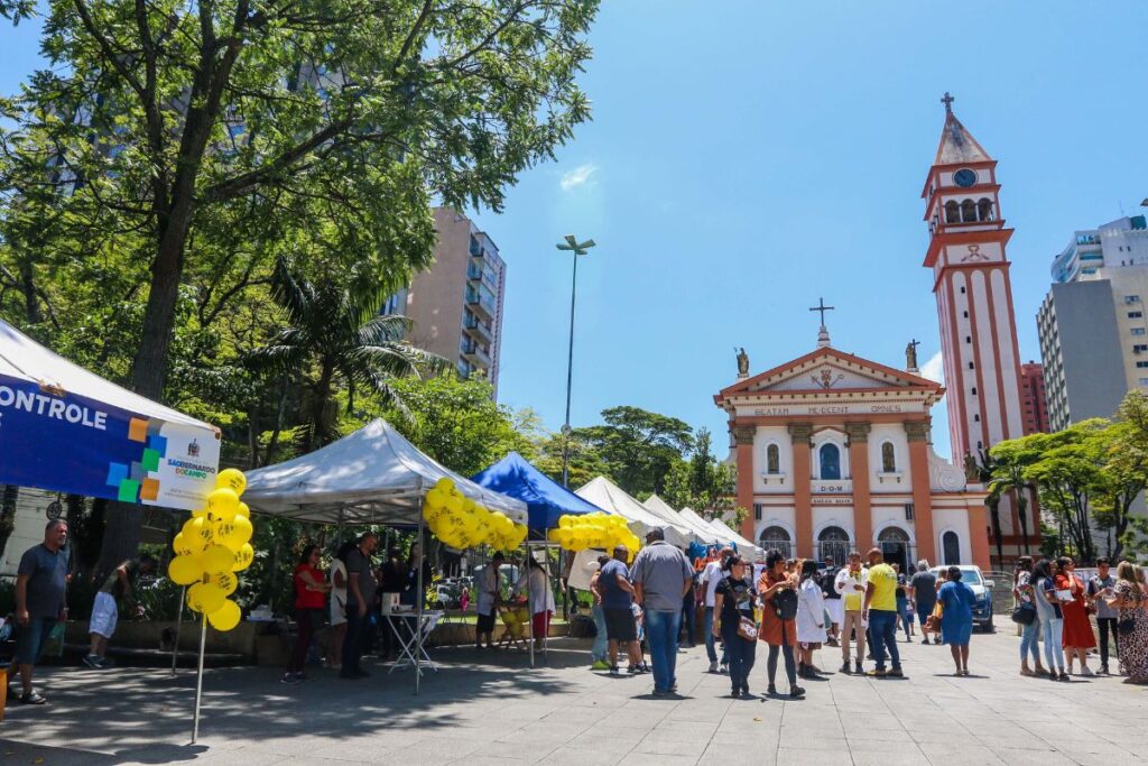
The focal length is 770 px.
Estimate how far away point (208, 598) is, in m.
6.055
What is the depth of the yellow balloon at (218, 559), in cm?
606.6
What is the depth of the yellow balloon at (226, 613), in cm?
609.0
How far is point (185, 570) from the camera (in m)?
6.039
